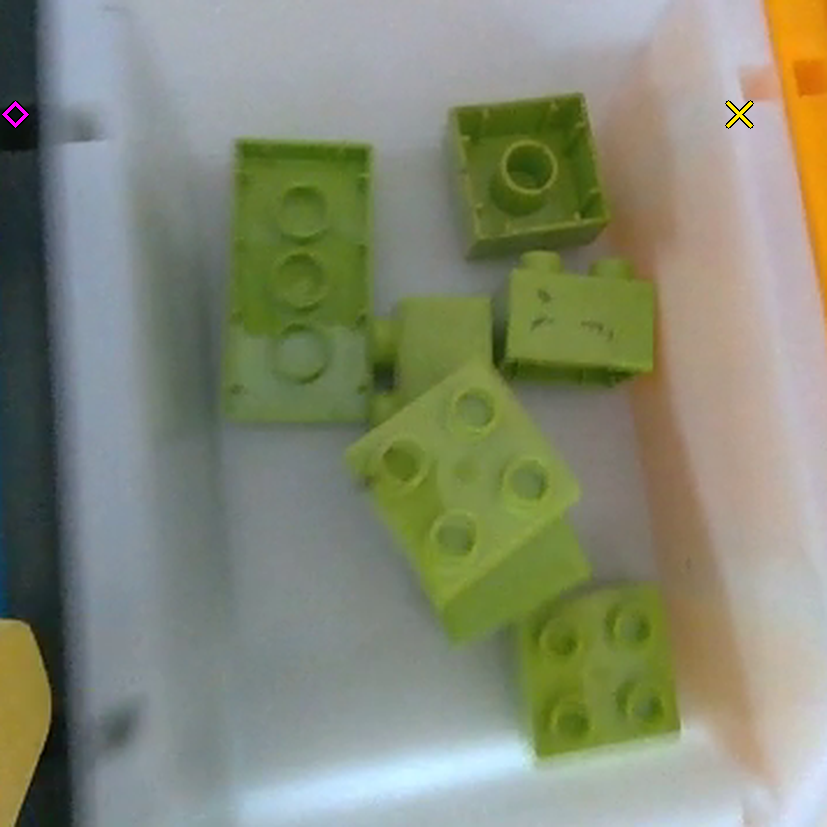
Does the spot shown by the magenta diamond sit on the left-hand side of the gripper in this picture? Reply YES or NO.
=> YES.
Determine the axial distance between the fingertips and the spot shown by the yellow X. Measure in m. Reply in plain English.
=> 0.088 meters more.
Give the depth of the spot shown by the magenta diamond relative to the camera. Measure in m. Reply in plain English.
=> The depth is 0.140 meters.
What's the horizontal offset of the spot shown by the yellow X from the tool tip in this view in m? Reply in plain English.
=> 0.042 meters to the right.
